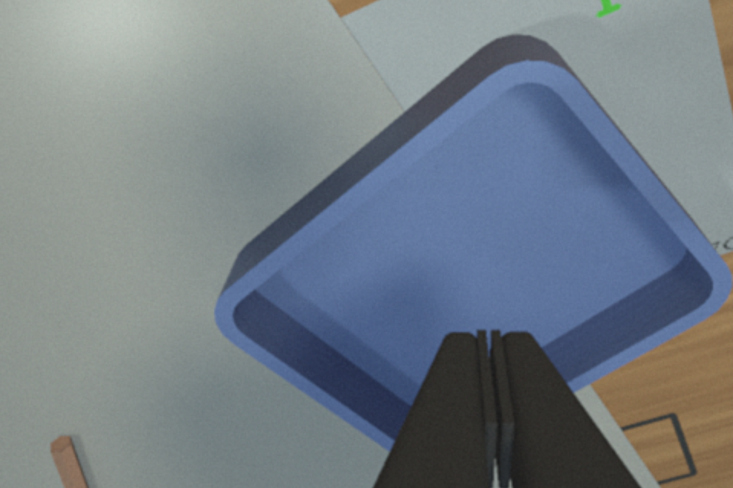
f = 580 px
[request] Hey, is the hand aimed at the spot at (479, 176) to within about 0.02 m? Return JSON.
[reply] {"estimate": true}
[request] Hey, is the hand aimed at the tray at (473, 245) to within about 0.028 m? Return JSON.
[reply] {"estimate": true}
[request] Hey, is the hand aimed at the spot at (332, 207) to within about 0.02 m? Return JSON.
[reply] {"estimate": false}
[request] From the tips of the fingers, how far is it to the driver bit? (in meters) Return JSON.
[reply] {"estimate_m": 0.21}
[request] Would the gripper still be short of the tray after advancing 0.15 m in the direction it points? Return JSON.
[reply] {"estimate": false}
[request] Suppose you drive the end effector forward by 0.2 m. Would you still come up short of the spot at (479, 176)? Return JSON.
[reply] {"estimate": false}
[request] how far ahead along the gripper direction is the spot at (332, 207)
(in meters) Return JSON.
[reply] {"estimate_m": 0.04}
